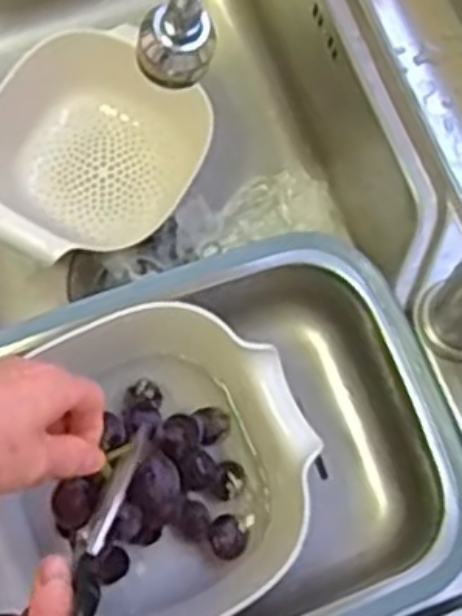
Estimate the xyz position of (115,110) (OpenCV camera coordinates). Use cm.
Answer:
(-10.8, -18.4, 86.2)

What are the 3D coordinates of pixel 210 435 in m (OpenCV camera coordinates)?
(-0.015, 0.087, 0.665)

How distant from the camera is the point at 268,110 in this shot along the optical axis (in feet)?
2.89

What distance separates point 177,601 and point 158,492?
0.11 metres

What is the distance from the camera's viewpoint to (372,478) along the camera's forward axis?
0.68m

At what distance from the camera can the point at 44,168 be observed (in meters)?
0.86

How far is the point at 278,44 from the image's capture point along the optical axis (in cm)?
88.4

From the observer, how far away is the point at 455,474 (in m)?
0.60

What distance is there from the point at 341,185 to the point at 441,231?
0.20 metres

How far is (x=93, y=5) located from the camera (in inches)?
35.22

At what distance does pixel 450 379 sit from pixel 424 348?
0.03 metres

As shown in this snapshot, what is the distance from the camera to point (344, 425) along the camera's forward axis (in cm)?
69.5

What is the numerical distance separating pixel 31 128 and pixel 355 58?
1.064 feet

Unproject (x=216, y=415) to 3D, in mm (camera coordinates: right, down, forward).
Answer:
(-10, 74, 669)

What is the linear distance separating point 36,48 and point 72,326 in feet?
1.08

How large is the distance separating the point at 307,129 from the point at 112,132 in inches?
7.23

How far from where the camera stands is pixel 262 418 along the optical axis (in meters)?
0.61

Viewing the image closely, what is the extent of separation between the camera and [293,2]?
879 millimetres
